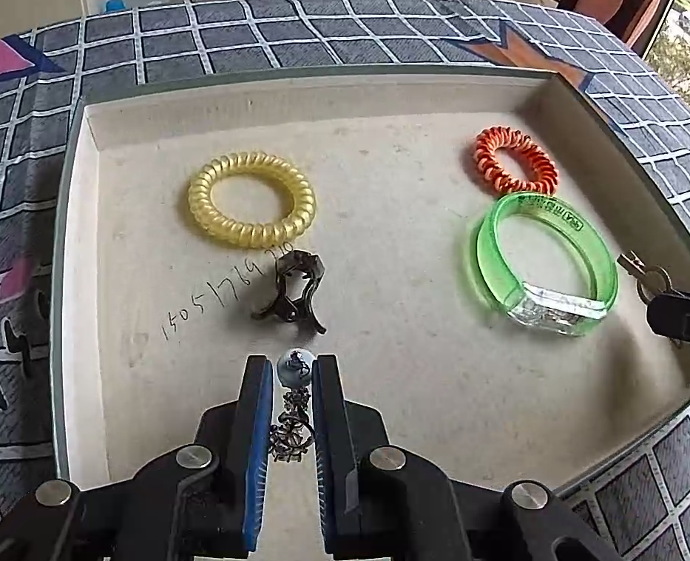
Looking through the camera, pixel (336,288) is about 18.1 centimeters away.
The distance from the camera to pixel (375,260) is 19.1 centimeters.
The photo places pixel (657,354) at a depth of 19.4 centimeters.
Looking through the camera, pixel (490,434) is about 15.9 centimeters away.
